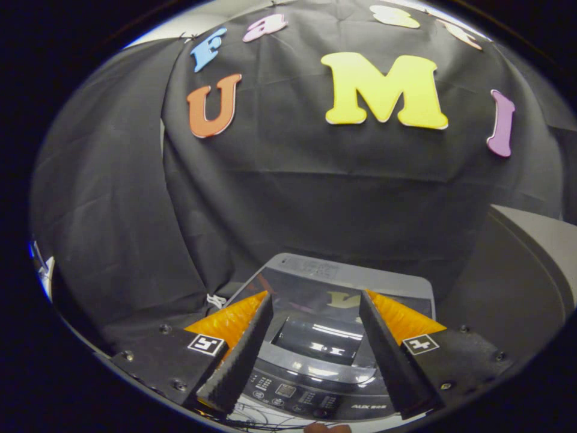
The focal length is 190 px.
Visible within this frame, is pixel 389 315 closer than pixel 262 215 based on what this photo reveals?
Yes

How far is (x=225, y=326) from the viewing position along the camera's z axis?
94mm

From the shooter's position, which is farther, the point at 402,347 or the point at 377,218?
the point at 377,218

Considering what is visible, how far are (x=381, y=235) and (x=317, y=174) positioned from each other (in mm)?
305

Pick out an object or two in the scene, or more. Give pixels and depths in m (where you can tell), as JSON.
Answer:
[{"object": "washing machine lid", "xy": [321, 337]}, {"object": "pale grey panel", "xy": [547, 253]}, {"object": "black cloth wall", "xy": [300, 198], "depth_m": 0.638}]

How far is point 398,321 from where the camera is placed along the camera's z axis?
0.088 meters

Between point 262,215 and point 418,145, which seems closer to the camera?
point 418,145

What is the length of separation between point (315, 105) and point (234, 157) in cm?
36.3

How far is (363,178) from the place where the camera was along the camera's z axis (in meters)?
0.528

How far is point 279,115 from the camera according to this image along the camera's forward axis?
55.1 centimetres

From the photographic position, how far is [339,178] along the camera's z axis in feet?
1.829

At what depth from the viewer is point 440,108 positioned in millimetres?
325

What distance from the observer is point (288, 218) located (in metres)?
0.688

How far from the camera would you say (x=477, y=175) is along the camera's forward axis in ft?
1.136

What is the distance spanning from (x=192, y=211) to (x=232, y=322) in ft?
2.917

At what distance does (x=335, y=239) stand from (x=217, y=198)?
49.7cm

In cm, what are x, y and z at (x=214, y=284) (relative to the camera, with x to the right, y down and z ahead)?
(-40.5, 40.8, 91.9)

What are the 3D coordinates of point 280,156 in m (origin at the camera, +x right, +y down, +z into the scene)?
(-0.029, -0.223, 0.607)
